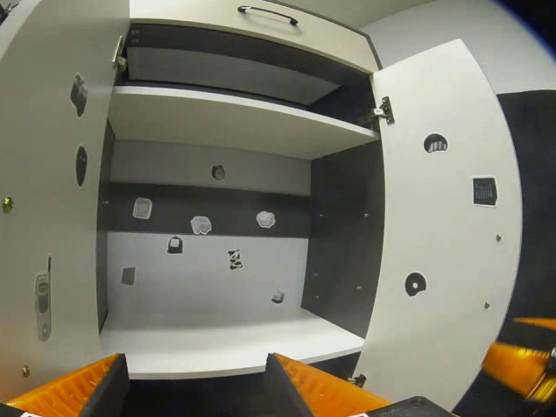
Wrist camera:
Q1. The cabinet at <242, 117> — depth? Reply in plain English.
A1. Relative to the camera, the cabinet at <242, 117> sits at a depth of 453 mm.

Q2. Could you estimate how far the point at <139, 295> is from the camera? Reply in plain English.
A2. The camera depth at the point at <139, 295> is 571 mm.

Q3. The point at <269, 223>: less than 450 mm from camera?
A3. no

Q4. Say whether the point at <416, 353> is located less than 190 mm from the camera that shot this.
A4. no

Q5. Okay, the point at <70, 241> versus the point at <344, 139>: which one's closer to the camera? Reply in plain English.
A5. The nearer to the camera, of the point at <70, 241> and the point at <344, 139>, is the point at <70, 241>.

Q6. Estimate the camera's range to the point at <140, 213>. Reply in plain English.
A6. Seen from the camera, the point at <140, 213> lies at a depth of 571 mm.

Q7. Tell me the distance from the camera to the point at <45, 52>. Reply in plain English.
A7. The camera sees the point at <45, 52> at a depth of 91 mm.

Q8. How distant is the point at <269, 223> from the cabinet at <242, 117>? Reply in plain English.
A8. The real-world distance between the cabinet at <242, 117> and the point at <269, 223> is approximately 328 mm.

